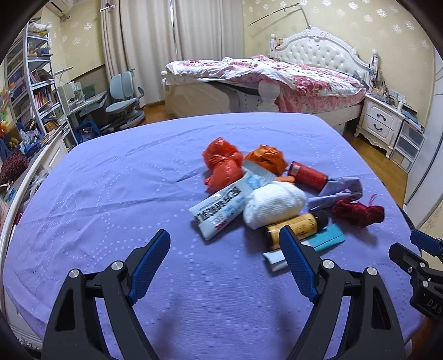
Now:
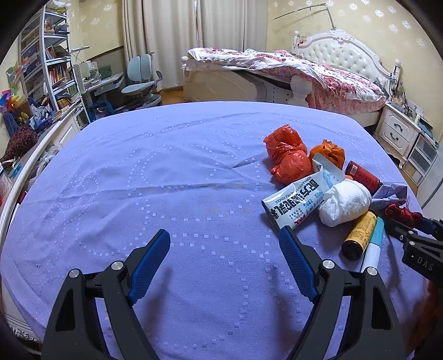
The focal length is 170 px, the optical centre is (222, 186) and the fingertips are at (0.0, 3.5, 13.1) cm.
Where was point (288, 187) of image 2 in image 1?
[214, 195]
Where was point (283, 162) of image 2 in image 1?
[214, 173]
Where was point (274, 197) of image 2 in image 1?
[199, 205]
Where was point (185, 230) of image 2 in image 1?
[132, 236]
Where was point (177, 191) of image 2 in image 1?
[130, 206]
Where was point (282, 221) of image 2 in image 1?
[204, 226]
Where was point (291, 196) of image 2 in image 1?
[215, 203]
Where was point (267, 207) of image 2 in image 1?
[193, 214]
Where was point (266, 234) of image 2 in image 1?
[193, 238]
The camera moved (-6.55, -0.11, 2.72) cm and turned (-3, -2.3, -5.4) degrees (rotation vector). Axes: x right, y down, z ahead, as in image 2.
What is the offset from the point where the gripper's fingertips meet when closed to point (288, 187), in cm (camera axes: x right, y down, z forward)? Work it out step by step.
Same point in image 1: (214, 195)
Lens distortion: small
Corrected for the turn = (214, 195) rotated by (3, 2.3, 5.4) degrees = (220, 186)
Shift in x = 220 - 288 = -68 px
Pixels from centre = 220 - 222 = -2 px
Depth = (focal length · move right - pixels from centre · move ahead) / shift = (170 · (-6.55) - (-2) · 2.72) / (-68) = (-1113.5 - (-5.44)) / (-68) = -1108.06 / (-68) = 16.3 cm
Right of the camera ≈ 6.6 cm
Down from the camera ≈ 0.1 cm
Offset = (right, down, depth) - fingertips = (6.6, 0.1, 16.3) - (0.0, 3.5, 13.1) = (6.6, -3.4, 3.2) cm
Between the fingers? no
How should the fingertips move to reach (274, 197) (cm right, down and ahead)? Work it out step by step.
Same point in image 1: (199, 205)
Lens distortion: small
Corrected for the turn = (199, 205) rotated by (3, 2.3, 5.4) degrees = (205, 194)
Shift in x = 205 - 274 = -69 px
Pixels from centre = 205 - 222 = -17 px
Depth = (focal length · move right - pixels from centre · move ahead) / shift = (170 · (-6.55) - (-17) · 2.72) / (-69) = (-1113.5 - (-46.24)) / (-69) = -1067.26 / (-69) = 15.5 cm
Right of the camera = (x - centre x) · depth / focal length = (274 - 222) · 15.5 / 170 = 4.7 cm
Down from the camera = (y - centre y) · depth / focal length = (197 - 186) · 15.5 / 170 = 1.0 cm
Offset = (right, down, depth) - fingertips = (4.7, 1.0, 15.5) - (0.0, 3.5, 13.1) = (4.7, -2.5, 2.4) cm
Between the fingers? no
